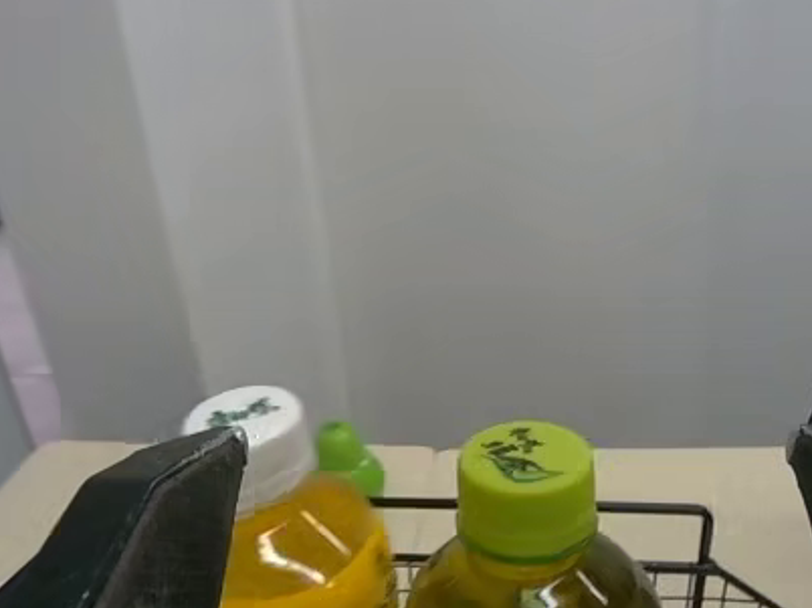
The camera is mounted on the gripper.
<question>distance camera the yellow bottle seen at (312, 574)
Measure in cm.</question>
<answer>19.6 cm</answer>
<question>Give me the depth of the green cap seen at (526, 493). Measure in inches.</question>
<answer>6.4 in</answer>
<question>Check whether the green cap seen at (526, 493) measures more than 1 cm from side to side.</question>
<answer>yes</answer>
